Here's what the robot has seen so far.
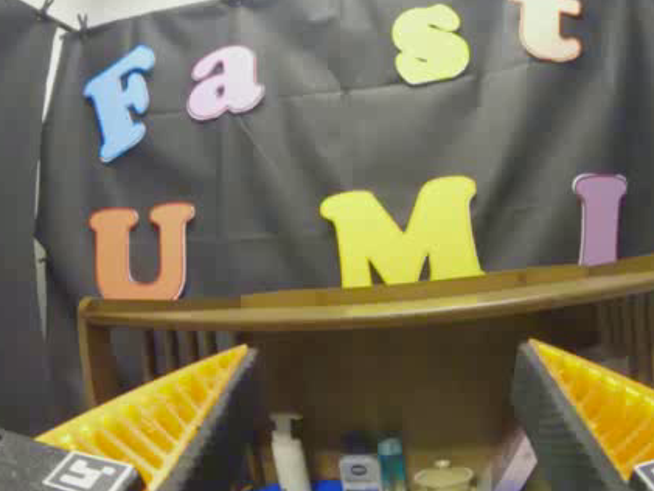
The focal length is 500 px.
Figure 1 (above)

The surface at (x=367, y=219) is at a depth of 41.1 inches.
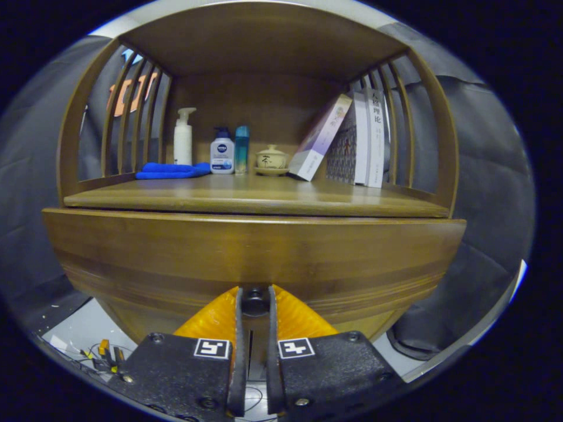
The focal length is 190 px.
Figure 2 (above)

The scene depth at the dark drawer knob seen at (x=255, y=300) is 5.0 inches.
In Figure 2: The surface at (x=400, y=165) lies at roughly 12.3 inches from the camera.
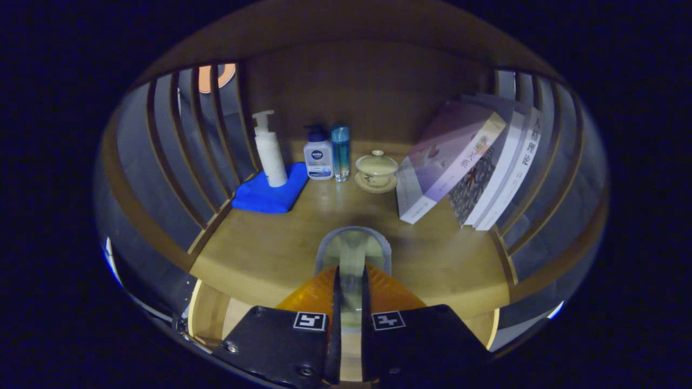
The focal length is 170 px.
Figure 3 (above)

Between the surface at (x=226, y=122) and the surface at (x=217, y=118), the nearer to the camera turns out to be the surface at (x=217, y=118).
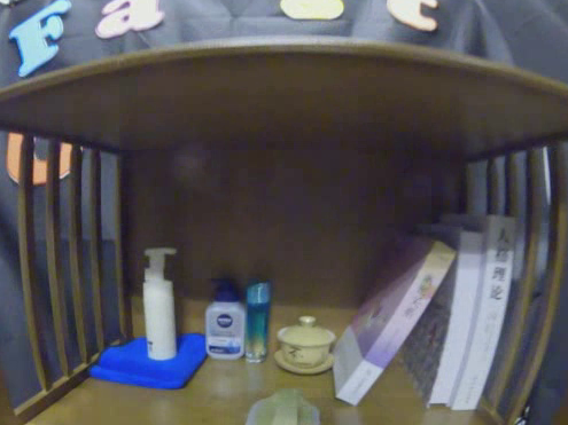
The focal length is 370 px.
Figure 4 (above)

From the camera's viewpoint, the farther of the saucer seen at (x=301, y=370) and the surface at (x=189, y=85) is the saucer seen at (x=301, y=370).
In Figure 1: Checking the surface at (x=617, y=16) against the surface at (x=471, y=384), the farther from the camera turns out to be the surface at (x=617, y=16).
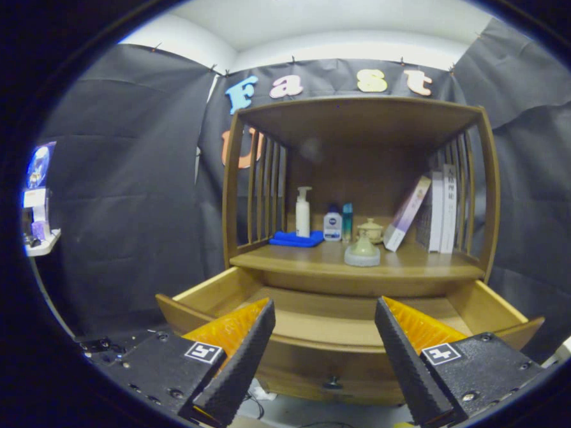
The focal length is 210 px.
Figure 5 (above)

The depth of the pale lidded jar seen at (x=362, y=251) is 15.0 inches.
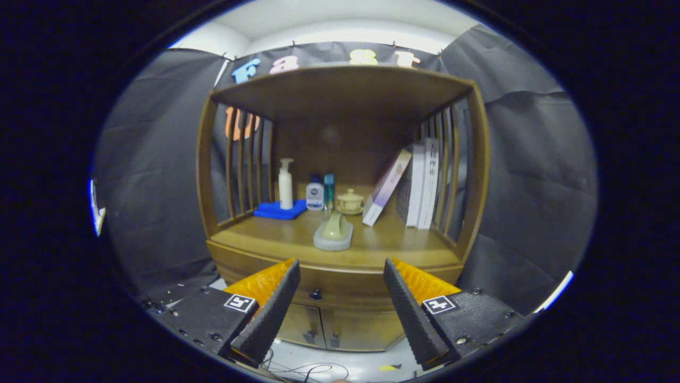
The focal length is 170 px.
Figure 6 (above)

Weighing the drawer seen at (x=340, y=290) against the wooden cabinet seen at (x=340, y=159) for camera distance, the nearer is the drawer.
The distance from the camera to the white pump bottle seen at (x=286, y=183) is 21.1 inches.
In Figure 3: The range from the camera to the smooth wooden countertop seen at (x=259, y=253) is 8.9 inches.
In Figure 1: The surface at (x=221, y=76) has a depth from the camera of 45.6 inches.
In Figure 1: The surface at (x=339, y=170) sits 42.0 inches from the camera.
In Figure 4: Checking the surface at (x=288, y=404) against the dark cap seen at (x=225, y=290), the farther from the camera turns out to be the dark cap seen at (x=225, y=290).
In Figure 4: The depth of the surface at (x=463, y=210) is 20.6 inches.
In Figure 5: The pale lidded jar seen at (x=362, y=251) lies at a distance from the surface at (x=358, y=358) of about 10.7 inches.
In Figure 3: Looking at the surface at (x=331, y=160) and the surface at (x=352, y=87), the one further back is the surface at (x=331, y=160).
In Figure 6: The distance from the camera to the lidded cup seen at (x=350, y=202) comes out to 20.5 inches.
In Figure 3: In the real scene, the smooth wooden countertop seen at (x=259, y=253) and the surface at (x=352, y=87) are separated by 14.3 inches, point to point.
